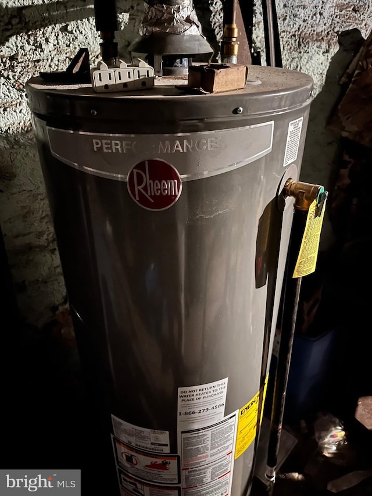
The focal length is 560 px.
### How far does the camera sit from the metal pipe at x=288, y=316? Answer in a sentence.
The camera sees the metal pipe at x=288, y=316 at a depth of 134.5cm.

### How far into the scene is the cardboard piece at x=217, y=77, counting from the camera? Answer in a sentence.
From where the picture was taken, the cardboard piece at x=217, y=77 is about 100.9cm away.

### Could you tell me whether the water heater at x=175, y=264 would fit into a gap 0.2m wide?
nope

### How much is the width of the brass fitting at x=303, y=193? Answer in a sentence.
The real-world width of the brass fitting at x=303, y=193 is close to 5.6cm.

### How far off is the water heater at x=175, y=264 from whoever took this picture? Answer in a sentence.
The water heater at x=175, y=264 has a depth from the camera of 109.9cm.

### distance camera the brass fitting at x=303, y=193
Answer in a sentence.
The distance from the camera to the brass fitting at x=303, y=193 is 113.9cm.

